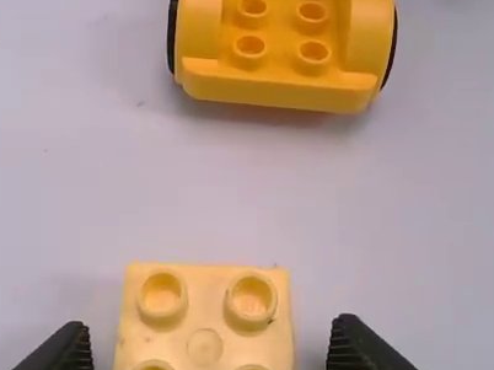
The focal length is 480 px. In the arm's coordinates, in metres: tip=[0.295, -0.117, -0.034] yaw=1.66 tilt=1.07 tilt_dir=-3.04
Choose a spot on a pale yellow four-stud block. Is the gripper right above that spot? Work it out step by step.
Pale yellow four-stud block: pixel (205, 344)
Going straight down, the gripper lands at: (210, 345)
Gap right in the image ≈ 0.000 m
Gap up in the image ≈ -0.003 m
Image right, in the arm's axes = (cos(yaw), sin(yaw)) = (cos(1.66), sin(1.66)) = (-0.089, 0.996)
Image up, in the arm's axes = (-sin(yaw), cos(yaw)) = (-0.996, -0.089)
Move = gap right * image right + gap up * image up = 0.000 * (-0.089, 0.996) + (-0.003) * (-0.996, -0.089) = (0.003, 0.000) m
New position = tip + move = (0.295, -0.117) + (0.003, 0.000) = (0.298, -0.117) m
Length of the move = sqrt(0.003^2 + 0.000^2) = 0.003 m
Lined up (within 0.02 m)? 0.003 < 0.02, so yes
